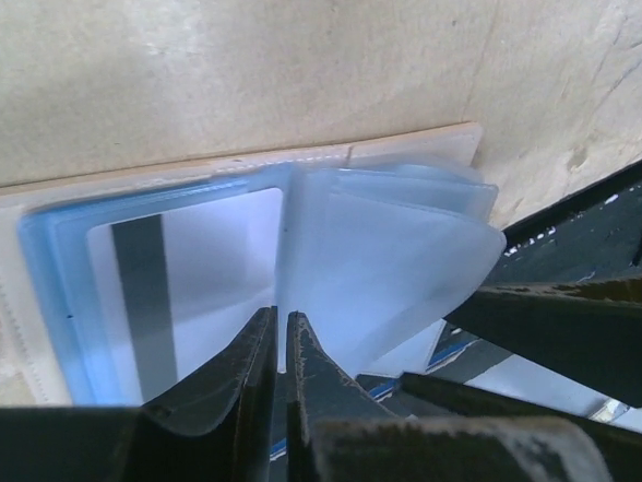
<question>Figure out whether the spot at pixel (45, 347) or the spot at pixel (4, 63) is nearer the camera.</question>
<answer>spot at pixel (4, 63)</answer>
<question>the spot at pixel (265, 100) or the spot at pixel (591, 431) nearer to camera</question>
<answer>spot at pixel (591, 431)</answer>
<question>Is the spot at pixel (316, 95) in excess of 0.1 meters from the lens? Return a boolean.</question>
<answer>true</answer>
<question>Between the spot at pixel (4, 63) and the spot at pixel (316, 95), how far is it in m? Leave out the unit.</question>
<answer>0.073</answer>
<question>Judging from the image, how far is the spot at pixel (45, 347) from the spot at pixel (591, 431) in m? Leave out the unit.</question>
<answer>0.146</answer>
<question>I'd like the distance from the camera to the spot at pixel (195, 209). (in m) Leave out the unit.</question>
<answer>0.128</answer>
